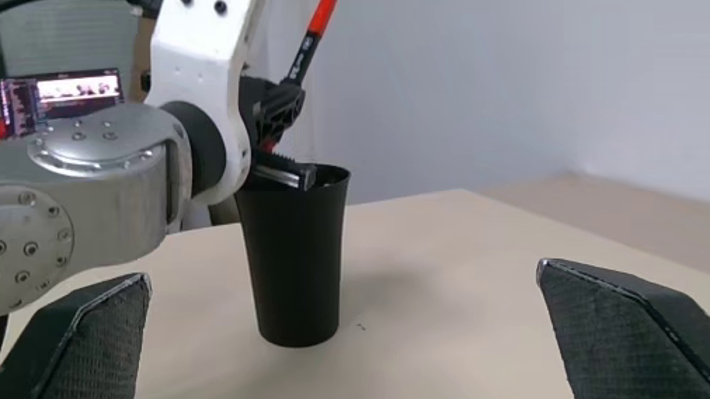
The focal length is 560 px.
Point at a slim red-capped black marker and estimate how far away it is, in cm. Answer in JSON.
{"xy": [327, 4], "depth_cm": 37.0}
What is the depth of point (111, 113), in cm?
23.3
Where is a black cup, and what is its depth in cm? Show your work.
Location: (284, 269)
Edge pixels: (247, 251), (339, 258)
Size in pixels = sqrt((339 - 247)^2 + (258 - 251)^2) = 92 px
Actual size ≈ 6.1 cm
Depth = focal length * actual size / size in pixels = 560 * 6.1 / 92 = 37.1 cm
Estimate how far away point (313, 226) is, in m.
0.342
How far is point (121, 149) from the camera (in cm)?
21.5
